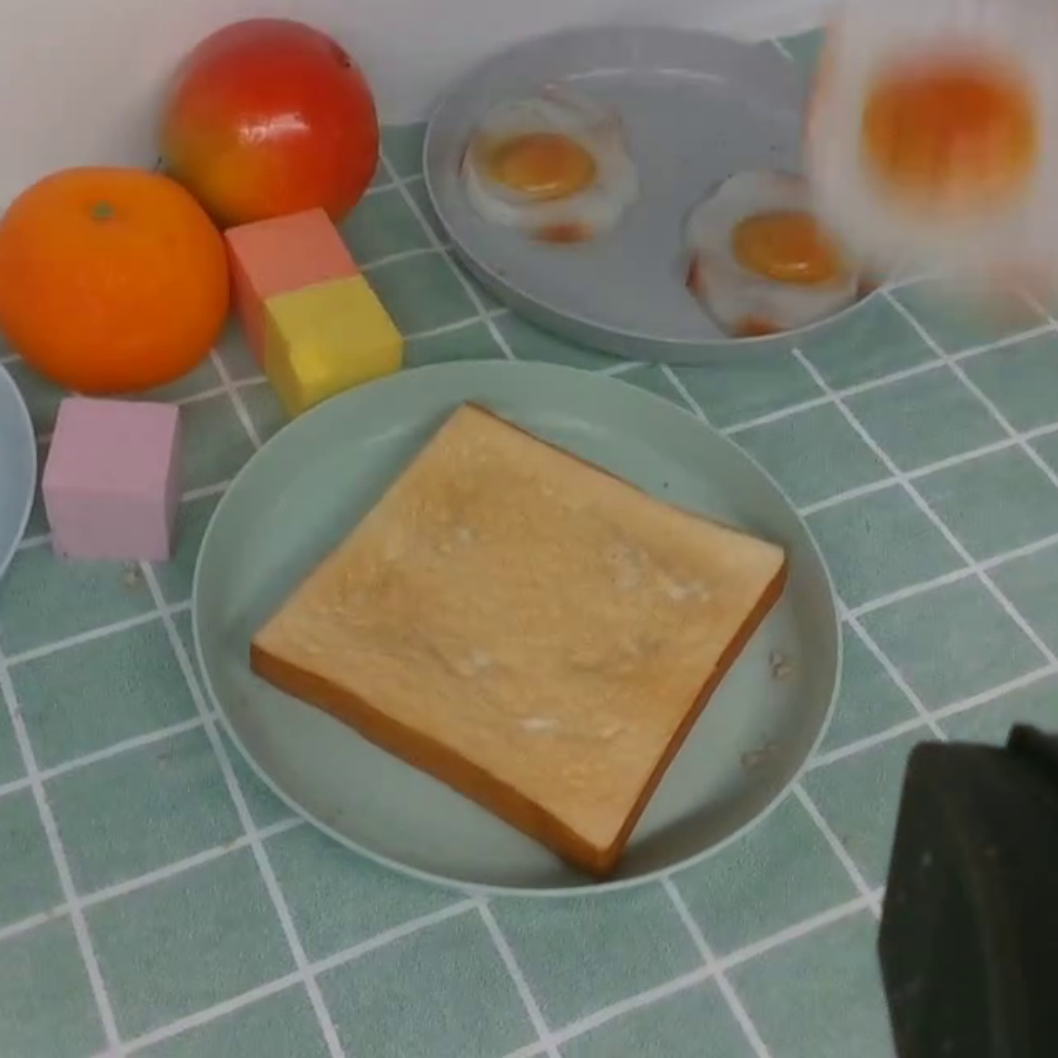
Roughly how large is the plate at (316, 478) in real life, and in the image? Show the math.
Real span: about 18.8 cm
Edge pixels: (195, 627), (837, 627)
Span in the image = 837 - 195 = 642 px
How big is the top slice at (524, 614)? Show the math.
Real span: about 10.6 cm
Edge pixels: (365, 519), (694, 717)
Span in the image = sqrt((694 - 365)^2 + (717 - 519)^2) = 384 px
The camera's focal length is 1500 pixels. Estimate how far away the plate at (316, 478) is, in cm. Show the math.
Depth = focal length * real span / span in the image = 1500 * 18.8 / 642 = 43.9 cm
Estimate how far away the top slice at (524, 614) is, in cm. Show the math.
Depth = focal length * real span / span in the image = 1500 * 10.6 / 384 = 41.4 cm
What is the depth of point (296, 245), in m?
0.507
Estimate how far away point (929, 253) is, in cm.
31.1
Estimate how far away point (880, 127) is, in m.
0.310
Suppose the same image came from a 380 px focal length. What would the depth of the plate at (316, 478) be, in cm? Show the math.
Depth = focal length * real span / span in the image = 380 * 18.8 / 642 = 11.1 cm
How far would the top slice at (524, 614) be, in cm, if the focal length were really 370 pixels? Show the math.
Depth = focal length * real span / span in the image = 370 * 10.6 / 384 = 10.2 cm
